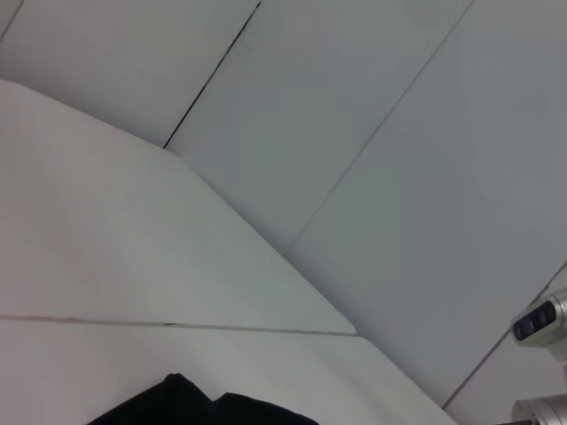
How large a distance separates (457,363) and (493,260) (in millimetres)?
167

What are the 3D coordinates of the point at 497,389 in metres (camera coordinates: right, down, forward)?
(0.325, 0.257, 0.807)

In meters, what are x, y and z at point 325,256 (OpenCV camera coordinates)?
(0.086, 0.073, 0.963)

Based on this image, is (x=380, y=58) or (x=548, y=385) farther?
(x=380, y=58)

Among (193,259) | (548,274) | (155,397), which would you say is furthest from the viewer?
(548,274)

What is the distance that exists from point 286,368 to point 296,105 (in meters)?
0.58

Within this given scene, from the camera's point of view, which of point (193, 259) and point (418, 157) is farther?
point (418, 157)

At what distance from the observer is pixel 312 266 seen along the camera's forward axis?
97.2 centimetres

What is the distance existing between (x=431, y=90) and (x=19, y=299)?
28.98 inches

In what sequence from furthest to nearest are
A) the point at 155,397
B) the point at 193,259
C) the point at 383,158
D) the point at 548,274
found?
1. the point at 383,158
2. the point at 548,274
3. the point at 193,259
4. the point at 155,397

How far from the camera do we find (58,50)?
2.940 feet

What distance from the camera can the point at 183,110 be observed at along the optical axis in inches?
44.37

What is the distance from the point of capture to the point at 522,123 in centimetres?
84.1

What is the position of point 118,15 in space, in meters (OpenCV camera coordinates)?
(-0.271, -0.342, 0.930)

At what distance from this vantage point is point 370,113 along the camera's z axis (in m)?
0.96

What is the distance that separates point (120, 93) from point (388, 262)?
0.58 metres

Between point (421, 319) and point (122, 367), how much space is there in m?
0.59

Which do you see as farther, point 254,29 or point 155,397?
point 254,29

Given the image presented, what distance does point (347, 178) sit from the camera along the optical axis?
963 mm

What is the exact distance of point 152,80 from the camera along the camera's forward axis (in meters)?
1.04

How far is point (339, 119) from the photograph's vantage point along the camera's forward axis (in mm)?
983

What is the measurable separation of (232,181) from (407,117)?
35.9 cm

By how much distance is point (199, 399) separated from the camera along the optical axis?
0.41 m
